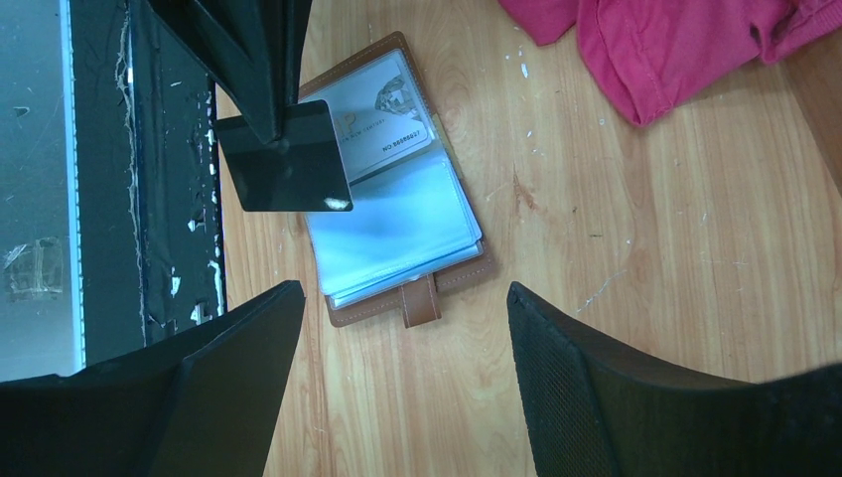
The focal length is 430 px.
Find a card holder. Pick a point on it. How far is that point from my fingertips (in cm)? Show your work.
Where the fingertips would meet: pixel (400, 292), depth ≈ 14.9 cm
Card holder: pixel (410, 295), depth ≈ 24.2 cm
Forward = object depth - fingertip depth = 24.2 - 14.9 = 9.3 cm
Right of the fingertips ≈ 0.2 cm
Down from the fingertips ≈ 1.4 cm
Distance = √(forward² + right² + down²) = √(9.3² + 0.2² + 1.4²) = 9.4 cm
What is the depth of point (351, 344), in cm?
27.0
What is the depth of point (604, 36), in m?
0.24
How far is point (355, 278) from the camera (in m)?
0.25
